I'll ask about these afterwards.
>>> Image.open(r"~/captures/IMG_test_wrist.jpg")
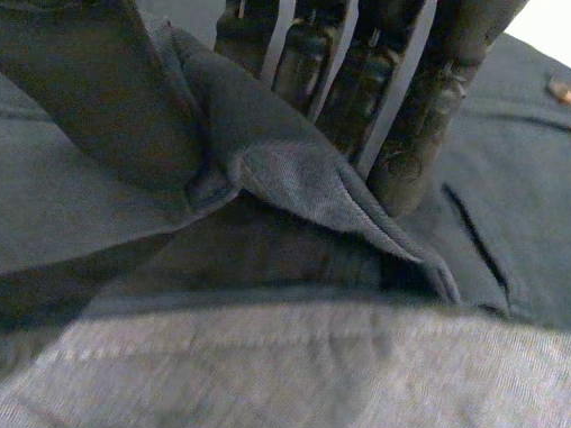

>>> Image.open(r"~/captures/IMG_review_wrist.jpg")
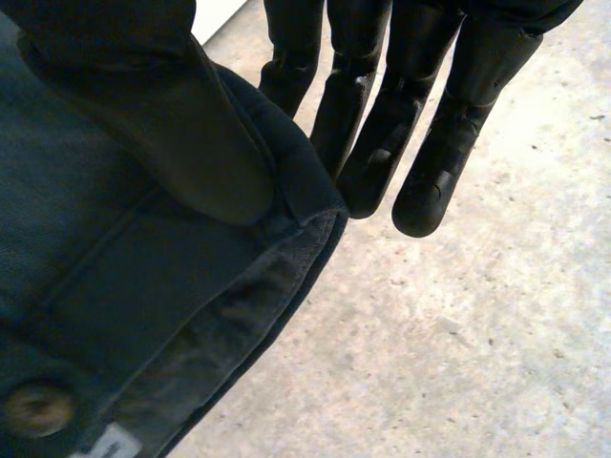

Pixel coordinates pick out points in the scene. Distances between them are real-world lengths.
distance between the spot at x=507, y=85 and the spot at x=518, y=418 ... 0.648m
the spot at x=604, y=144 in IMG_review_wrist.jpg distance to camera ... 0.718m
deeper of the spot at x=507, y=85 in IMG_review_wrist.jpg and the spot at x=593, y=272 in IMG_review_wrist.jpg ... the spot at x=507, y=85 in IMG_review_wrist.jpg
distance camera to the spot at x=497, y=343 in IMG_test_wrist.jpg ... 0.270m
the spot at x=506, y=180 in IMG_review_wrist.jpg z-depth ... 0.736m
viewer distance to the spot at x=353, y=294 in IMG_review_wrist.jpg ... 0.734m
